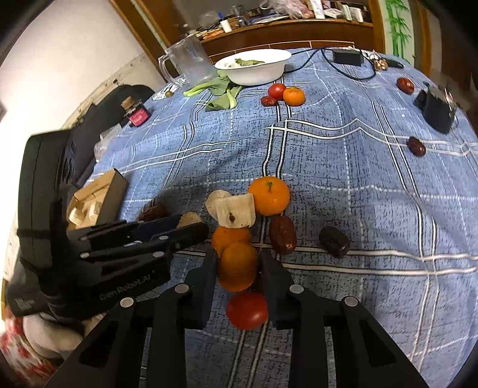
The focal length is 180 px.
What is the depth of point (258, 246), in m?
0.15
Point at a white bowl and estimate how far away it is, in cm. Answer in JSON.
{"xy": [264, 73], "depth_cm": 26.2}
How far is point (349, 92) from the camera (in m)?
0.18
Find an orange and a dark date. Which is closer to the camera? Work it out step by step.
Orange: pixel (271, 193), depth ≈ 14.5 cm
Dark date: pixel (332, 239), depth ≈ 12.1 cm
Depths: 12.1 < 14.5
Closer to the camera: dark date
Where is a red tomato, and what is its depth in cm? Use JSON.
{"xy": [246, 310], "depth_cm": 10.9}
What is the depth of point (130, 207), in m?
0.25
